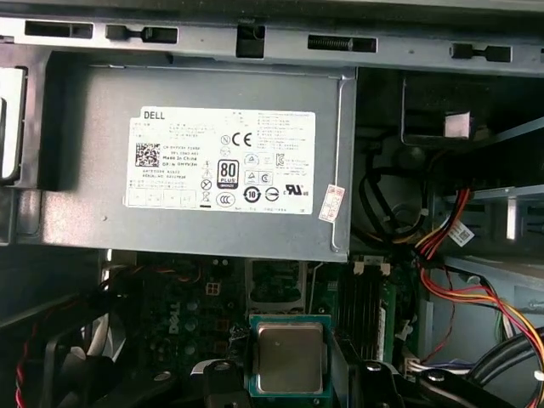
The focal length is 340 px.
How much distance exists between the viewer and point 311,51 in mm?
132

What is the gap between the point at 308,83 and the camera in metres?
0.141

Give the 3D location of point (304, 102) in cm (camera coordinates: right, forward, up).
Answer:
(1.4, 14.0, 4.4)

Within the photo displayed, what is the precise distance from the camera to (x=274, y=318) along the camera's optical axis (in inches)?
6.11

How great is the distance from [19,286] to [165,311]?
0.451ft

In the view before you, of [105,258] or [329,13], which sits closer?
[329,13]

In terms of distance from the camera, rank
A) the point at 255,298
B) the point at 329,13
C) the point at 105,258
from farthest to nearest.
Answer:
the point at 255,298 > the point at 105,258 > the point at 329,13

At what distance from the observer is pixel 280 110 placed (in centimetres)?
14.0

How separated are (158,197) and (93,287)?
5.34 inches

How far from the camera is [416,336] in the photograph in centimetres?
28.4

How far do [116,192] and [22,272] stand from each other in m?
0.065

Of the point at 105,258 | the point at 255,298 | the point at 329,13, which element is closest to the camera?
the point at 329,13

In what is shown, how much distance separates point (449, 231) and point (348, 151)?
141mm

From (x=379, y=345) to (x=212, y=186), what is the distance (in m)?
0.199

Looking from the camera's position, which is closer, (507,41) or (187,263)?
(507,41)

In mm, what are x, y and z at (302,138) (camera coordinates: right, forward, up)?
(12, 140, 29)

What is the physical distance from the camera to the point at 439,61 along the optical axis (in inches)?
5.18

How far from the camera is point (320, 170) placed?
5.50 inches

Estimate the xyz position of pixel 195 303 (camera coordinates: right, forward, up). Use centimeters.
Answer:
(-6.3, 27.6, -7.9)

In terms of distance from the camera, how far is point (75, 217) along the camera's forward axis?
0.139 metres

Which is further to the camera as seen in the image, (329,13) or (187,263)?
(187,263)

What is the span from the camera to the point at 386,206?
285 mm

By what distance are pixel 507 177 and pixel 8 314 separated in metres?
0.277
